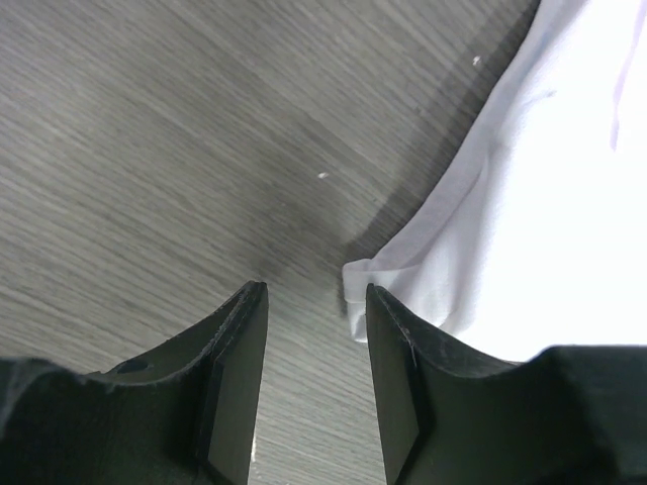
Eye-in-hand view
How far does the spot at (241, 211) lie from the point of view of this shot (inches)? 5.8 inches.
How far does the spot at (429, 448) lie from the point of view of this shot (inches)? 2.7 inches.
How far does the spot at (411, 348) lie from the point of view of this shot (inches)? 3.3 inches.
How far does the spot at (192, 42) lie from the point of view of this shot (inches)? 5.0 inches.
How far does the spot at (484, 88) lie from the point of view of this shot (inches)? 6.1 inches.
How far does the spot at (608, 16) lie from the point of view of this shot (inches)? 5.6 inches.
